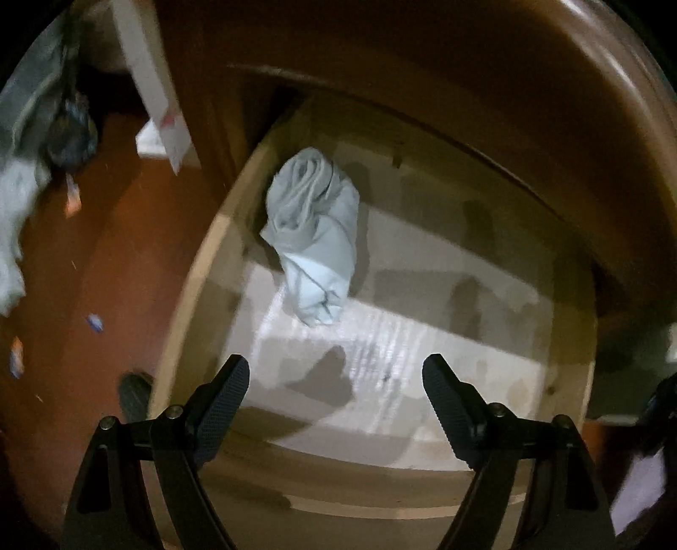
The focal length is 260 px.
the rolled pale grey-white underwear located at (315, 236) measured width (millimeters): 65
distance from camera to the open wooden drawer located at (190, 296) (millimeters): 122
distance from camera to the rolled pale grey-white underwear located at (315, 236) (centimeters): 15.9
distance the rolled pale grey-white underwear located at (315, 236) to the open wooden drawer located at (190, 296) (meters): 0.082
